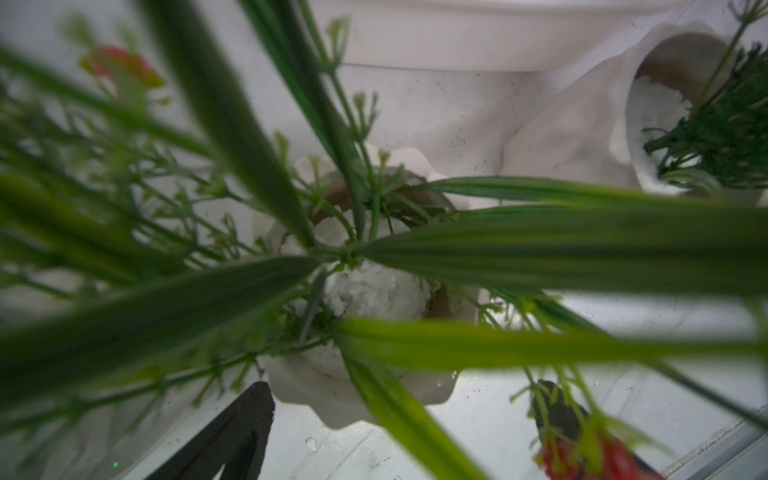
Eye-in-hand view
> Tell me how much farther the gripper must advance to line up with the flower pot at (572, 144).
Approximately 6.6 centimetres.
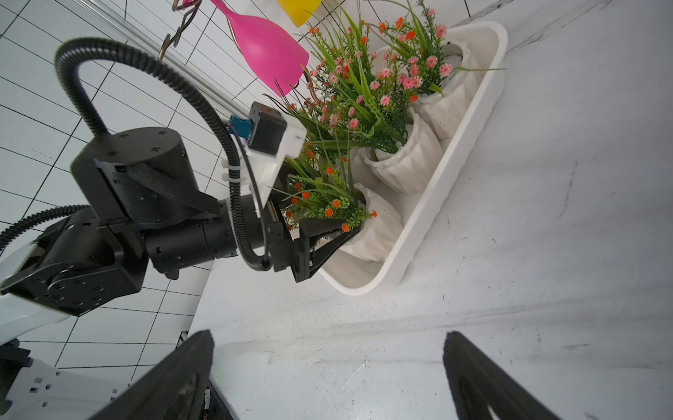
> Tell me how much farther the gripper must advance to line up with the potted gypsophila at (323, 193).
Approximately 18.6 centimetres.
